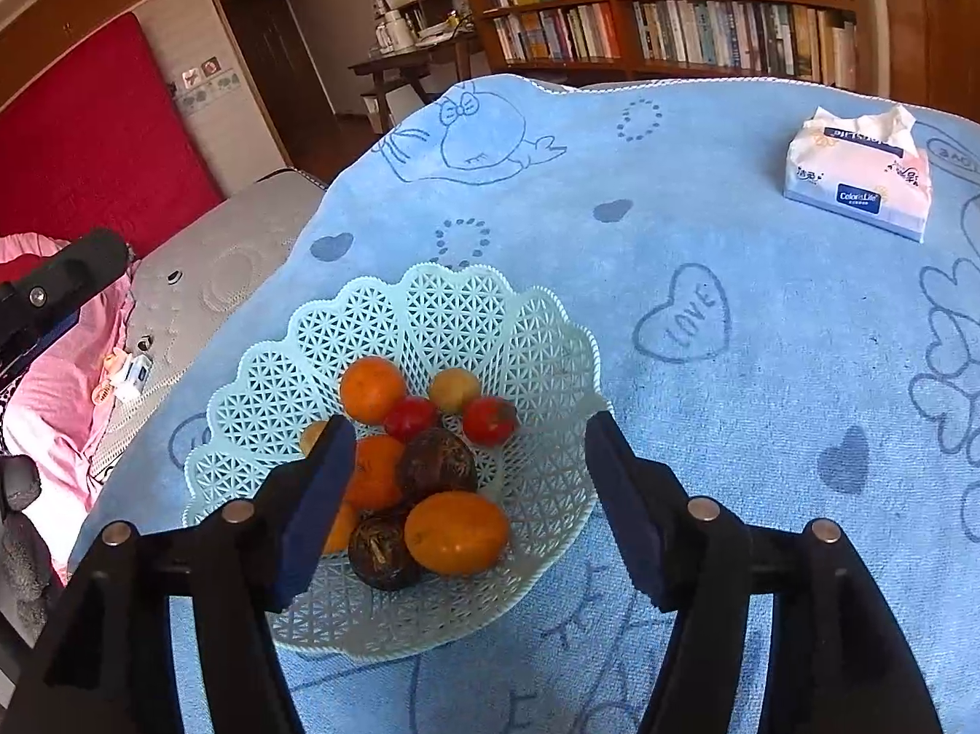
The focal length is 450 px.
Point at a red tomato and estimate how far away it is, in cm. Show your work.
Pixel: (488, 418)
Opposite edges: (463, 421), (517, 421)
Span in pixels = 517 - 463 = 54 px
Actual span ≈ 2.8 cm
Depth = focal length * actual span / span in pixels = 450 * 2.8 / 54 = 23.3 cm
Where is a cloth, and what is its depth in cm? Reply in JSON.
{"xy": [771, 415], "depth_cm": 18.4}
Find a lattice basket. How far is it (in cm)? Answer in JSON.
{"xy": [439, 320], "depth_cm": 27.1}
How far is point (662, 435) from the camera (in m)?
0.199
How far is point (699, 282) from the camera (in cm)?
26.0
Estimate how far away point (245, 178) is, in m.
3.178
